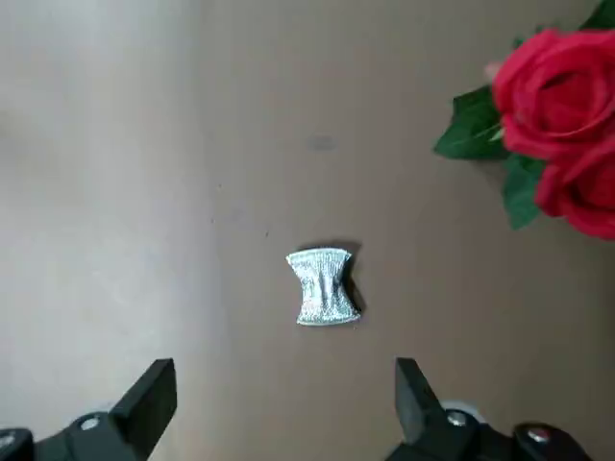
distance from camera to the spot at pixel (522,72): 7.4 in
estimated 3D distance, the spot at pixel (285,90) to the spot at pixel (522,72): 15.2 in
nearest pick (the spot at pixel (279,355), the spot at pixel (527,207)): The spot at pixel (527,207)
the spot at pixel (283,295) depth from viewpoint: 22.6 in
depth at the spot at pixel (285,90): 20.8 in
